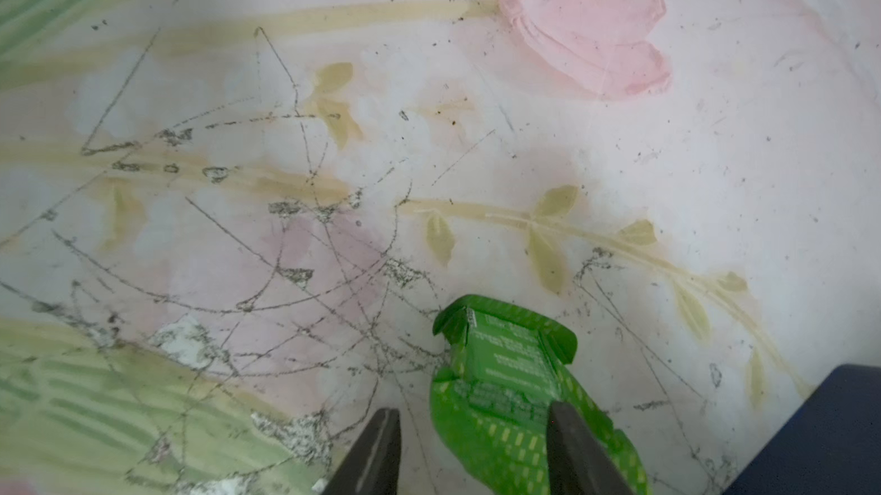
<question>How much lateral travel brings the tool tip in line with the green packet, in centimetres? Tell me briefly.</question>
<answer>0.9 centimeters to the right to line up with the green packet.</answer>
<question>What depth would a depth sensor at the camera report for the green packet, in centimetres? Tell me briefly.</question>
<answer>About 11.3 centimeters from the camera.</answer>
